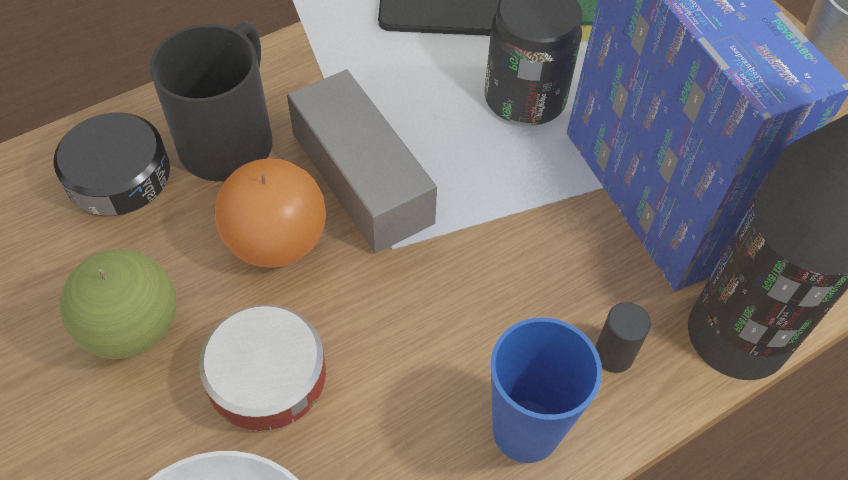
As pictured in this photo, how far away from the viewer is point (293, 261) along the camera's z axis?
66.3cm

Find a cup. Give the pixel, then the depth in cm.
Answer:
(541, 384), 60.6 cm

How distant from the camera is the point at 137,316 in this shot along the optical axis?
1.960 feet

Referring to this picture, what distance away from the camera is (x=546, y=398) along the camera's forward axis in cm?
61.5

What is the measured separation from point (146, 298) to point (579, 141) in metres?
0.37

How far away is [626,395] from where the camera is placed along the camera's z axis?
2.086 feet

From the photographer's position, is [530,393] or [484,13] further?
[484,13]

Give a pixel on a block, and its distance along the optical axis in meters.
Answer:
[363, 160], 0.679 meters

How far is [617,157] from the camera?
693 millimetres

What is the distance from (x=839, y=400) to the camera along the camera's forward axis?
51.73 inches

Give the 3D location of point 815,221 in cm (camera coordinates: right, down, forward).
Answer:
(21.6, -1.0, 49.0)

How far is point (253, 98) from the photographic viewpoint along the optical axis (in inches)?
26.85

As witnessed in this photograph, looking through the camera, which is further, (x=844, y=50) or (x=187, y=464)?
(x=844, y=50)

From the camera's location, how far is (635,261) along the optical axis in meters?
0.70

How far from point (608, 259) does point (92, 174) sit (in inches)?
16.08

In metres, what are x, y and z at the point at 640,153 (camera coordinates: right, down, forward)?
(0.160, -0.064, 0.658)

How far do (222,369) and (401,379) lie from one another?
0.13 metres

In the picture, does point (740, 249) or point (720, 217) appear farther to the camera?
point (720, 217)

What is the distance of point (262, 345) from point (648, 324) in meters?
0.27
